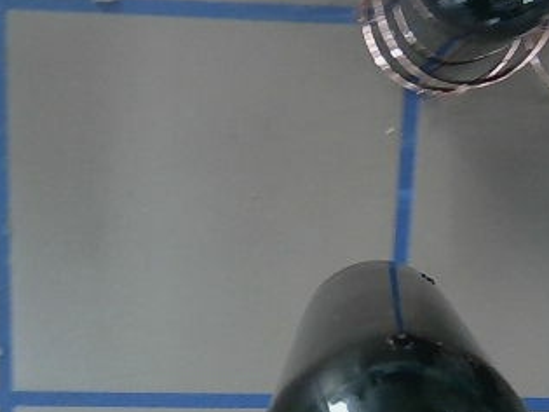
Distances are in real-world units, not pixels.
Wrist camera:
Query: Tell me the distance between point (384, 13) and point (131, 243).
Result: Approximately 20.9 cm.
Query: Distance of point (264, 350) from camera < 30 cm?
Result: No
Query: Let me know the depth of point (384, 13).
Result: Roughly 41.1 cm from the viewpoint.
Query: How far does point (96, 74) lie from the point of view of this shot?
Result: Roughly 49.7 cm.
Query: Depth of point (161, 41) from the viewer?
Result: Close to 49.4 cm.
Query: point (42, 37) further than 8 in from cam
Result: Yes
